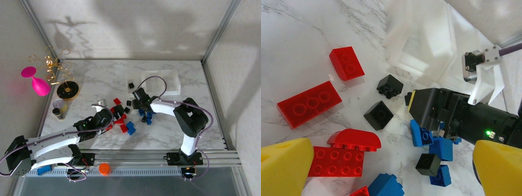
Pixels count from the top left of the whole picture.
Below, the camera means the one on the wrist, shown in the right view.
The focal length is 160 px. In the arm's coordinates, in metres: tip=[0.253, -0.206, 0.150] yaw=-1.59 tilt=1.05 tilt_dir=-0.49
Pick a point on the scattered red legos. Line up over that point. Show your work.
Scattered red legos: at (308, 104)
Going straight down, the gripper lands at: (329, 151)
Error right in the image ≈ -0.031 m
Error up in the image ≈ 0.050 m
Image right, in the arm's axes = (cos(yaw), sin(yaw)) = (cos(-1.59), sin(-1.59)) = (-0.019, -1.000)
Image up, in the arm's axes = (-sin(yaw), cos(yaw)) = (1.000, -0.019)
Move = error right · image right + error up · image up = -0.031 · (-0.019, -1.000) + 0.050 · (1.000, -0.019) = (0.051, 0.030) m
New position = tip + move = (0.253, -0.206) + (0.051, 0.030) = (0.304, -0.176) m
Length of the move = √(0.051² + 0.030²) = 0.059 m
Lined up before the move (within 0.02 m)? 0.059 ≥ 0.02, so no
